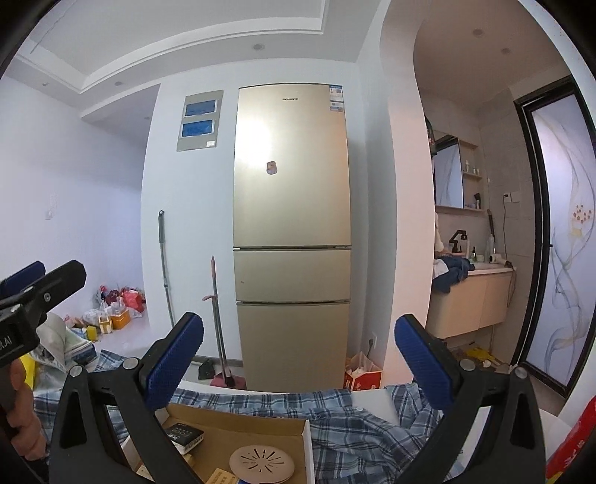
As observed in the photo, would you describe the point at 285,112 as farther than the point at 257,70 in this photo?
No

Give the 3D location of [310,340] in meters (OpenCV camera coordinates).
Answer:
(0.063, 0.435, 1.023)

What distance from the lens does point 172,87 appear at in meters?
1.391

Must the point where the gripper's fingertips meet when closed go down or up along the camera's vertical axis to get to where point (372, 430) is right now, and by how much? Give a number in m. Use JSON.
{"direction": "down", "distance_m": 0.222}

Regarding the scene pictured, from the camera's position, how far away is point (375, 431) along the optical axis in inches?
9.03

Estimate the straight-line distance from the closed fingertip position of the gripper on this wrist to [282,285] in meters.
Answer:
0.889

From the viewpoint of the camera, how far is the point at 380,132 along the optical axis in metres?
1.176

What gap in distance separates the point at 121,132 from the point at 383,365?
12.717 ft

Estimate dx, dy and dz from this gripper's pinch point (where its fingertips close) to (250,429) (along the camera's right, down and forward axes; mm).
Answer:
(-72, 241, 135)

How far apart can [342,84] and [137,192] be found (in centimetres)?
313.4

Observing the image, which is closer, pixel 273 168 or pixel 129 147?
pixel 273 168

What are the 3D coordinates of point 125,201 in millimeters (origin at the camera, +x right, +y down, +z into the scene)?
(-2472, -677, 2566)

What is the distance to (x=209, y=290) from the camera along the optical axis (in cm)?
152.8

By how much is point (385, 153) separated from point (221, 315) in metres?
1.510

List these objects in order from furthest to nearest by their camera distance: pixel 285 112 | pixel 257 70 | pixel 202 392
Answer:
pixel 257 70, pixel 285 112, pixel 202 392

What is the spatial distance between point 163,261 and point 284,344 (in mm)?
1107

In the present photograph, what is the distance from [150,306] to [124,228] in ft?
5.958

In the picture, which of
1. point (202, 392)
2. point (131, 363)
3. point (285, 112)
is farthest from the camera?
point (285, 112)

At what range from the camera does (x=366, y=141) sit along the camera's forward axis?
56.14 inches

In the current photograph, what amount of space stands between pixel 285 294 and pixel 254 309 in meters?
0.162

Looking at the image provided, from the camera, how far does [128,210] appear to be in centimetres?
264.4

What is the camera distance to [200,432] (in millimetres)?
233

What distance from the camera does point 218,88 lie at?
1.409 m

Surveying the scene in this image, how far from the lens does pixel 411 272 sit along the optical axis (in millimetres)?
1085

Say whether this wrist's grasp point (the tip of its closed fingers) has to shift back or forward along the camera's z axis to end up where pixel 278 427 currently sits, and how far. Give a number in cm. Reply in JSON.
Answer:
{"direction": "forward", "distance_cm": 13.6}

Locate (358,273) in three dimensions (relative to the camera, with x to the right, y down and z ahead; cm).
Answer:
(42.2, 17.2, 154.1)
